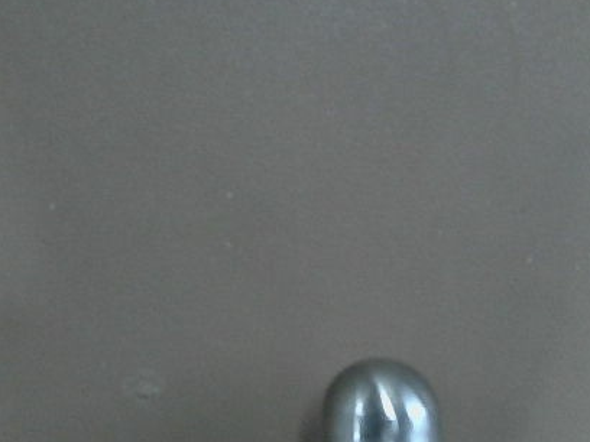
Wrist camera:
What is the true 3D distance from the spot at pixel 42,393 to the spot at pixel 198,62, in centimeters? around 8.5 cm
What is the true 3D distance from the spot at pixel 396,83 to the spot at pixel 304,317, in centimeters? around 5.9 cm
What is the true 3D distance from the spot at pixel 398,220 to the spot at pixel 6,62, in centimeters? around 9.6 cm
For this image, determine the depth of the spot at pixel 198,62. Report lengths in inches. around 6.1 in
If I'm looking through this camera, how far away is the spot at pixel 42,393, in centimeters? around 15.7 cm
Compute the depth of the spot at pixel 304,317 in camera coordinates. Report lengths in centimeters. around 15.7 cm
